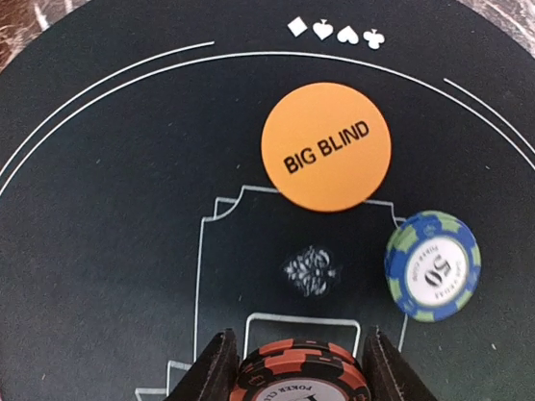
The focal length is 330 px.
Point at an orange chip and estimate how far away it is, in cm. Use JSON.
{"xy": [325, 139], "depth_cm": 12.3}
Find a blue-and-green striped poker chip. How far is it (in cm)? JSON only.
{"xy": [409, 240], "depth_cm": 11.4}
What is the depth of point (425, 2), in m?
0.132
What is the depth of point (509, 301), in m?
0.131
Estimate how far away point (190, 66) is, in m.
0.123
